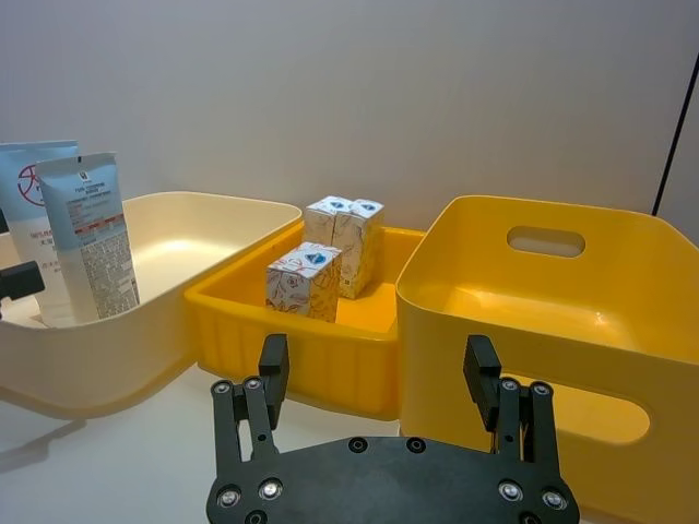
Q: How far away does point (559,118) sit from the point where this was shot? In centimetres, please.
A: 42.9 cm.
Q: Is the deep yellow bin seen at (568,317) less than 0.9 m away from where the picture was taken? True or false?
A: True.
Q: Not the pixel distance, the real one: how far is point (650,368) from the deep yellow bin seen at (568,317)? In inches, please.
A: 11.5 in.
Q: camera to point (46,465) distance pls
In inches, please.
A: 10.8 in.
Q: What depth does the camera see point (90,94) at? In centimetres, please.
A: 63.0 cm.
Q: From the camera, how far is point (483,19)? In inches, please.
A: 16.6 in.
